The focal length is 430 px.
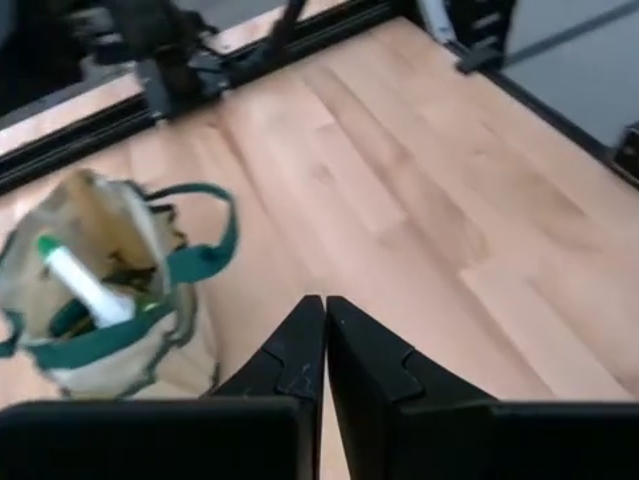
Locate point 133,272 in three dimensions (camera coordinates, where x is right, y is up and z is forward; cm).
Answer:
(-18.9, -3.3, 42.3)

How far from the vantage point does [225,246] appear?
11.50 inches

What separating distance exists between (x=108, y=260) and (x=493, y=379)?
1.216ft

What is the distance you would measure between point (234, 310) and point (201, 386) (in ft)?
0.303

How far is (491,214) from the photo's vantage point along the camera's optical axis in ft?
1.473

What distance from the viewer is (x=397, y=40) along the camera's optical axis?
0.659 m

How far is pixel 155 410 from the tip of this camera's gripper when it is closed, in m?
0.077

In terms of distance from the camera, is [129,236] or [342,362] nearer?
[342,362]

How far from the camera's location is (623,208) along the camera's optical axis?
1.406 ft

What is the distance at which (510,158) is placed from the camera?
0.487 meters

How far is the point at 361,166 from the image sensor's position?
0.519 metres

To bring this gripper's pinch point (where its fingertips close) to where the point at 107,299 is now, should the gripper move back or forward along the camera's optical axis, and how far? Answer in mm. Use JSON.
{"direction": "forward", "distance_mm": 168}

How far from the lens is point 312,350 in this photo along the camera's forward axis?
0.075 m

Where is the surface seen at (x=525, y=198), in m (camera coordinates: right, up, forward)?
(0.208, 0.043, 0.453)

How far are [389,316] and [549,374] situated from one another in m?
0.132

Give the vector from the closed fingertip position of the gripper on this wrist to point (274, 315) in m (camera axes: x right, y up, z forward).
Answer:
(-0.046, -0.054, 0.310)

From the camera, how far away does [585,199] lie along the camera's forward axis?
441mm

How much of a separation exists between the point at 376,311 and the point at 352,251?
73mm

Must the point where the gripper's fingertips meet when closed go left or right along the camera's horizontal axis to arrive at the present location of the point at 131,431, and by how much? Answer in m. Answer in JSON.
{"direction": "left", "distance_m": 0.017}

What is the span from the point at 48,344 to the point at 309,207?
0.980 feet

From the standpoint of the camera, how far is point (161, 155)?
599mm

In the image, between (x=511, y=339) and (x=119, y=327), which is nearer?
(x=119, y=327)

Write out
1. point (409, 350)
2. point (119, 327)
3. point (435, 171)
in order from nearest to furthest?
1. point (409, 350)
2. point (119, 327)
3. point (435, 171)

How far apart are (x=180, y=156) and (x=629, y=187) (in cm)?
52.2

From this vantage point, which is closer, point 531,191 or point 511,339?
point 511,339

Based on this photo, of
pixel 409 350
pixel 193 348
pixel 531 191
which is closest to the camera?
pixel 409 350

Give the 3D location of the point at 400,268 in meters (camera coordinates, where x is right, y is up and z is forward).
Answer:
(0.078, -0.028, 0.429)
